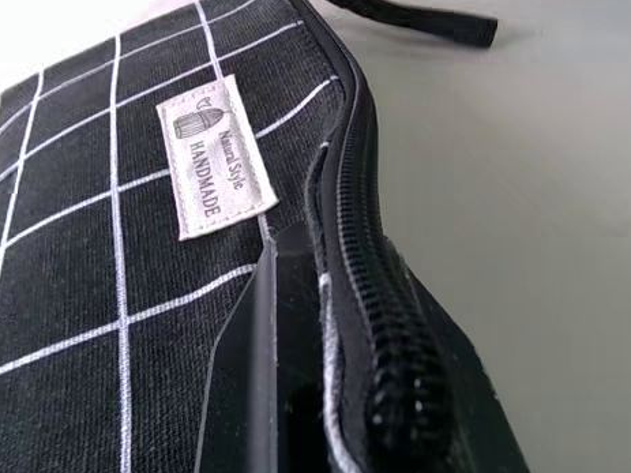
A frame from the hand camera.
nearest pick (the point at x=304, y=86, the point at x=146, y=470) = point at x=146, y=470
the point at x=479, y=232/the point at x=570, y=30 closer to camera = point at x=479, y=232
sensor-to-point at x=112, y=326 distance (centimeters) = 11.5
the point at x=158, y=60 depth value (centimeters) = 18.1
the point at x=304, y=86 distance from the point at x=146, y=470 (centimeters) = 9.8
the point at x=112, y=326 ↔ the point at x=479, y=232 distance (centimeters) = 8.6
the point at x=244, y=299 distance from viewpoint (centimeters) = 8.0
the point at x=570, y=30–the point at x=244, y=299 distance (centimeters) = 15.6
